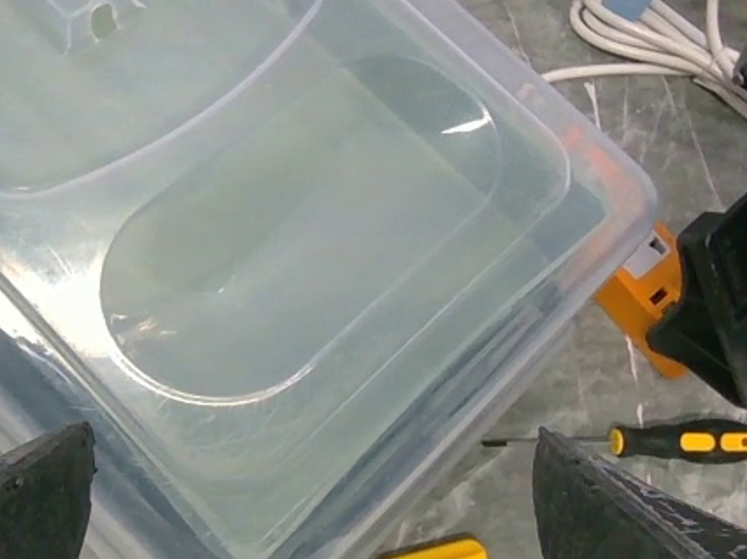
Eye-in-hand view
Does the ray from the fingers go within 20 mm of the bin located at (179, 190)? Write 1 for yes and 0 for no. 0
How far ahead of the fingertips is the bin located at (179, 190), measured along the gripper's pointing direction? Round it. 9 cm
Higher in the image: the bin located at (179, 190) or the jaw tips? the bin located at (179, 190)
